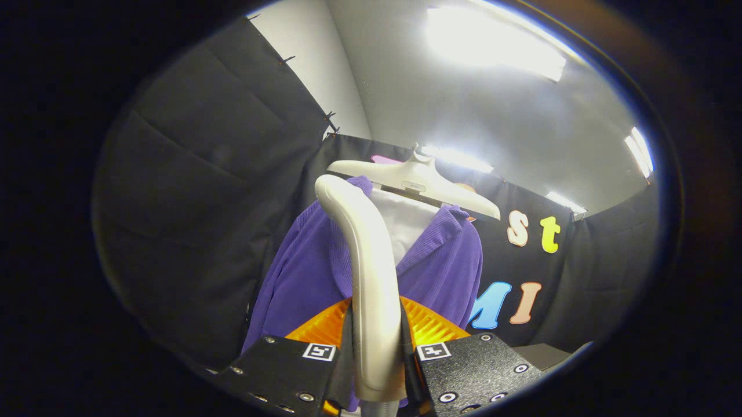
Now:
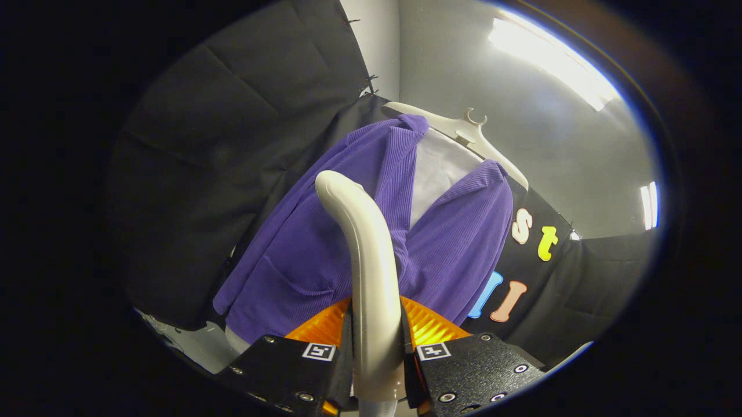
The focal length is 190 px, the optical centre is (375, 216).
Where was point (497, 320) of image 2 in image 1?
[518, 322]
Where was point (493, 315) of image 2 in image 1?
[512, 319]
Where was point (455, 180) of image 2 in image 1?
[411, 243]
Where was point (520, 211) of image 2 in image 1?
[512, 213]
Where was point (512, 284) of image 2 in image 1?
[524, 286]
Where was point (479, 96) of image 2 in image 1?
[441, 102]
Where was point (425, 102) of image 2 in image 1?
[397, 125]
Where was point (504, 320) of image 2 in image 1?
[525, 321]
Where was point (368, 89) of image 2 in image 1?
[330, 128]
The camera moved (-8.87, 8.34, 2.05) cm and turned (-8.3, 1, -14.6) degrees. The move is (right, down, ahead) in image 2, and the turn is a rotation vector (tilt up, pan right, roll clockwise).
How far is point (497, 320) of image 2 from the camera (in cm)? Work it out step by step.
In image 1: (518, 322)
Lens distortion: too large to triangulate
Depth ≈ 70.8 cm
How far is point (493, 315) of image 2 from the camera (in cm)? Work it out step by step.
In image 1: (512, 319)
Lens distortion: too large to triangulate
Depth ≈ 71.7 cm
